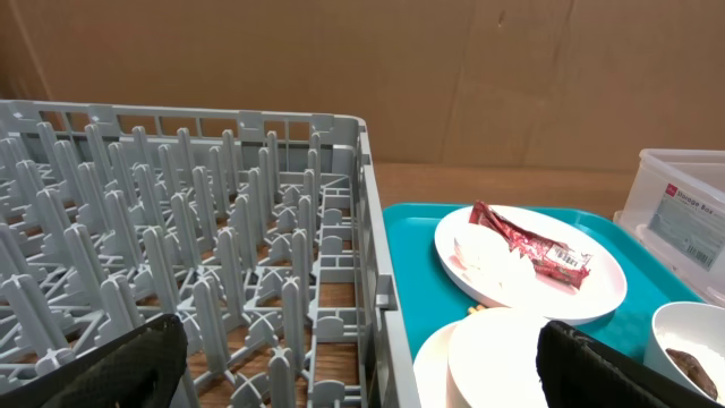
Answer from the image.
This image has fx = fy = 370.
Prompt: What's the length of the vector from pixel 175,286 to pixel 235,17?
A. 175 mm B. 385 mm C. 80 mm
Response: B

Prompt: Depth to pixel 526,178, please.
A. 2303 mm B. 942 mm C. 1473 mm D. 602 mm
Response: D

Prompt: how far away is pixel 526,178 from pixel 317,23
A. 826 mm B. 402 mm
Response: B

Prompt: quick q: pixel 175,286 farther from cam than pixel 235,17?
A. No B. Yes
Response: A

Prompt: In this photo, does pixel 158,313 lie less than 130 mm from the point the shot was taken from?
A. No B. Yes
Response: A

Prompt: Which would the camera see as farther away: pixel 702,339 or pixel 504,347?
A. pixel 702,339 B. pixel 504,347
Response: A

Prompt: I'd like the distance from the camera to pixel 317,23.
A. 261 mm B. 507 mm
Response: B

